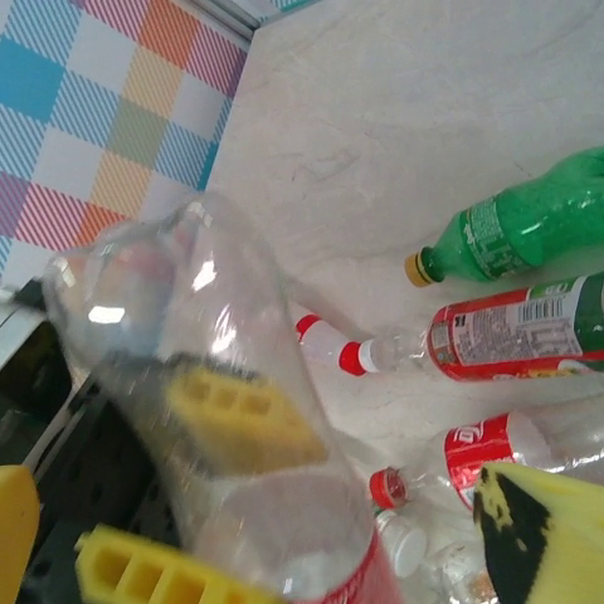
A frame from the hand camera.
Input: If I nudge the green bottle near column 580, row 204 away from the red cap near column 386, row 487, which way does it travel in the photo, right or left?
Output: right
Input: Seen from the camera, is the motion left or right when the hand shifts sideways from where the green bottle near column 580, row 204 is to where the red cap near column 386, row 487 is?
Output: left
